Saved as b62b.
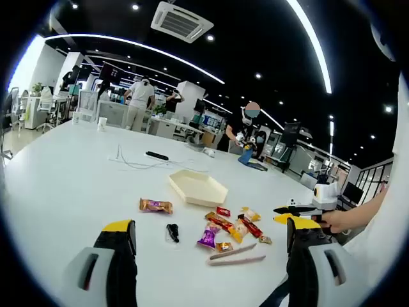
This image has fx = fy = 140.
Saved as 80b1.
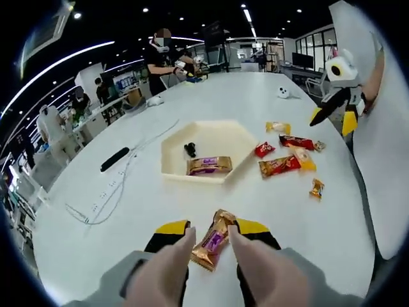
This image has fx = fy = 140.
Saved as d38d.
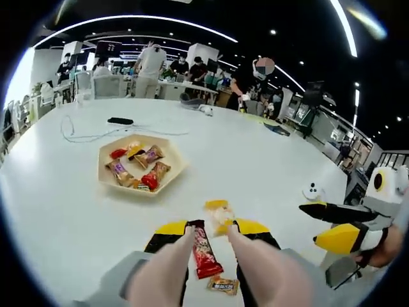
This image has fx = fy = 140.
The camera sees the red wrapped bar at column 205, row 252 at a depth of 6.2 in.
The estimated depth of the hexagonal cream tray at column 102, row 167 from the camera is 8.5 in.
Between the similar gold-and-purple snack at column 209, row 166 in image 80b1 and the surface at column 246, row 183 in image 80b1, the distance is 2.8 in.
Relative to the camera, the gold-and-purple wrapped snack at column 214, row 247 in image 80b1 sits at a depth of 5.4 in.
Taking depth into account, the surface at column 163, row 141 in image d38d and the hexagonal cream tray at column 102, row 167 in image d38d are 7.1 in apart.
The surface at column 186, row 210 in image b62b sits 13.5 in from the camera.
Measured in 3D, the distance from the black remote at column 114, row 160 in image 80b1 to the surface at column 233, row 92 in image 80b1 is 25.8 in.
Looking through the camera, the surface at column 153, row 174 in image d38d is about 9.5 in away.
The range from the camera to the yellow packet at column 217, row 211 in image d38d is 8.9 in.
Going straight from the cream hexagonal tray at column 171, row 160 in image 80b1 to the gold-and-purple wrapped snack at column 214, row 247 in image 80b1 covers 8.0 in.
